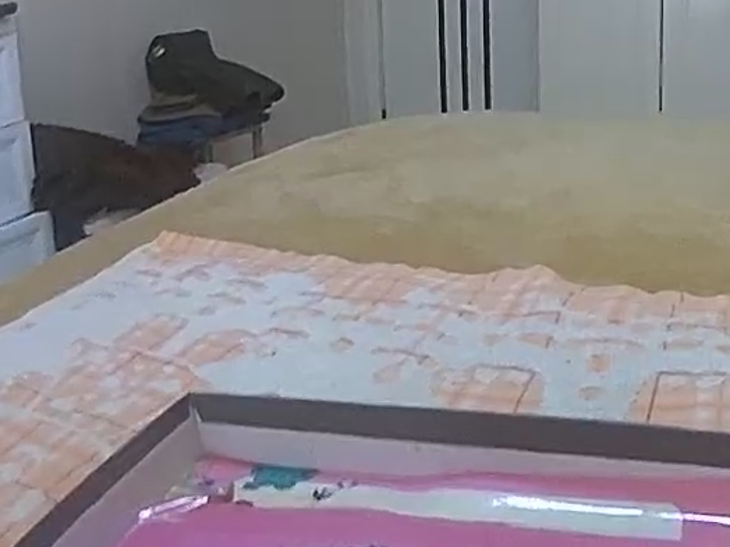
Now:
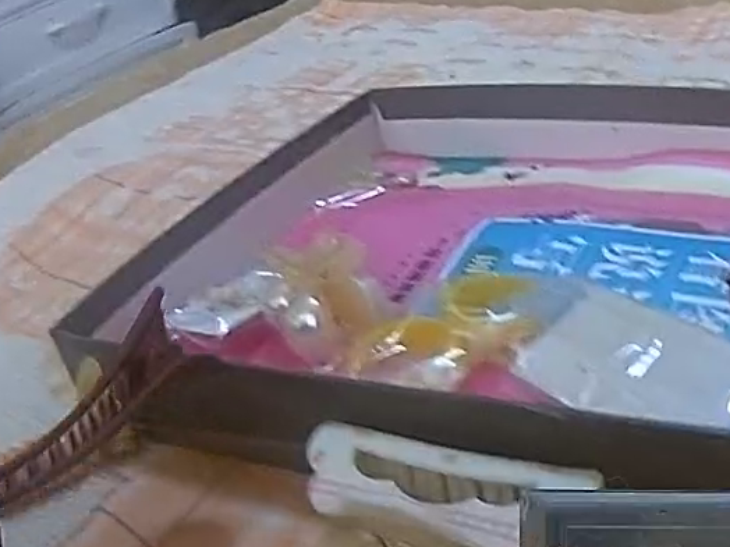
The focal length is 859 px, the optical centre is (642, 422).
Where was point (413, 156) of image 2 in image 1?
[231, 461]
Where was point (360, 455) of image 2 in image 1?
out of view
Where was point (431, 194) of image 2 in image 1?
[245, 513]
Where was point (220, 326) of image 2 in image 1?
out of view
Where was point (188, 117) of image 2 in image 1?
[27, 372]
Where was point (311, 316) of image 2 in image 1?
out of view
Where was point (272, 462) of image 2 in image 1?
out of view
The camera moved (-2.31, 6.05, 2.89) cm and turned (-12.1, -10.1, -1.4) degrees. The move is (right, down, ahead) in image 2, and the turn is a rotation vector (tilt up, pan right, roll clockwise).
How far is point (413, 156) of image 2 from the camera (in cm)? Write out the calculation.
In image 1: (231, 461)
Lens distortion: too large to triangulate
Estimated depth: about 41.1 cm
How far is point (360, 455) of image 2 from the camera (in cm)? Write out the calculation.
In image 1: out of view, so can't triangulate
Estimated depth: about 20.1 cm
